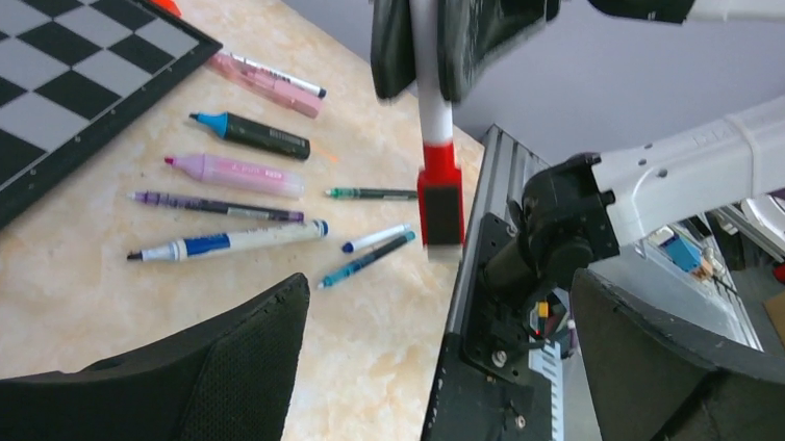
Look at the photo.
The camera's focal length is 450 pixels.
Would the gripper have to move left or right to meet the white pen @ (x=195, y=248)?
left
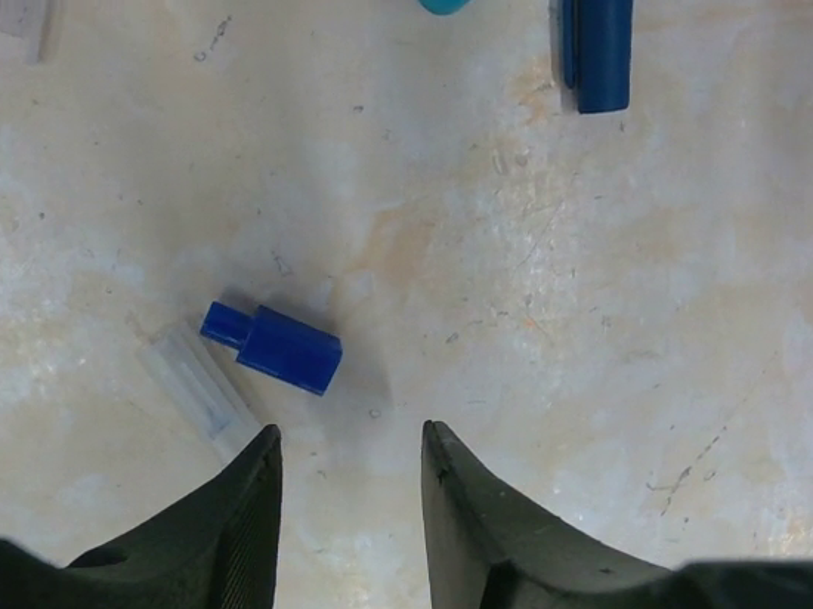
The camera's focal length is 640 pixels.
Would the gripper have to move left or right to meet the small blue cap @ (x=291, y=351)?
left
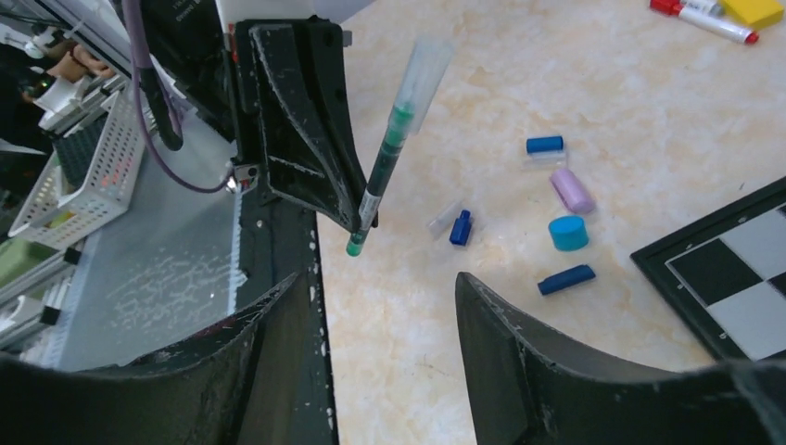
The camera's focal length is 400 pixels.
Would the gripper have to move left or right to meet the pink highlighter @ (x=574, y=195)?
right
